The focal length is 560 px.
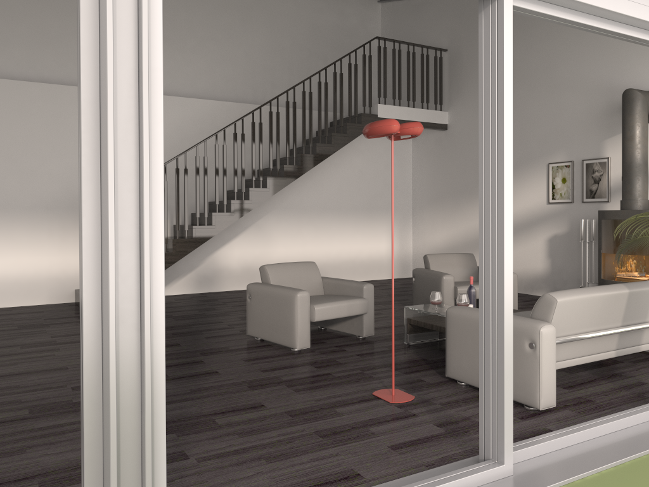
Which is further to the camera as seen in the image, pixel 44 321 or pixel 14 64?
pixel 14 64

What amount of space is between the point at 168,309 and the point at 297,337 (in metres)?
2.95

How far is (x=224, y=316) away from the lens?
21.9 feet

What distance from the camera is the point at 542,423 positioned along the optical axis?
10.5 feet

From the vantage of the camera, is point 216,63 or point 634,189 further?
point 216,63

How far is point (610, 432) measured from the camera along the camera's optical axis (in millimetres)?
3003

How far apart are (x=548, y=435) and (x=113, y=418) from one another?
2.17 meters

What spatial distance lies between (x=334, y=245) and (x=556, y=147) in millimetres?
3942

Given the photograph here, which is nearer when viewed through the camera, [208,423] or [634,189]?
[208,423]

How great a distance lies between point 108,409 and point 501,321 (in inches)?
65.6

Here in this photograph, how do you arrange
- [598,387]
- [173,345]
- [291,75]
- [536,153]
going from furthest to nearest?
[291,75] > [536,153] > [173,345] > [598,387]

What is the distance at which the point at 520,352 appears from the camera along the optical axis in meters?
3.43

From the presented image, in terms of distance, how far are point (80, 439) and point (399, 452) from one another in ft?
5.56

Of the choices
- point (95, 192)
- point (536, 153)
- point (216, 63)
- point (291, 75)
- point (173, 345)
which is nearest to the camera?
point (95, 192)

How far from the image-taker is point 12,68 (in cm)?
829

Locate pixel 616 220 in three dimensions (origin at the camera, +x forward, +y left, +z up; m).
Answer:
(6.40, -3.33, 0.02)

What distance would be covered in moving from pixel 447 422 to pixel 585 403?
3.26ft

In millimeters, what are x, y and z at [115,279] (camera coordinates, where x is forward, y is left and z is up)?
(1672, 622, -173)

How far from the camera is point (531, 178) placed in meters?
8.32

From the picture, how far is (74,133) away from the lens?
25.6 ft

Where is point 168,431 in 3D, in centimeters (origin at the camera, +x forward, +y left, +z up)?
(311, 86, -116)

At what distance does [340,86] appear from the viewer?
8793 mm

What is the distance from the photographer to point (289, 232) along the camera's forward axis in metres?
9.46
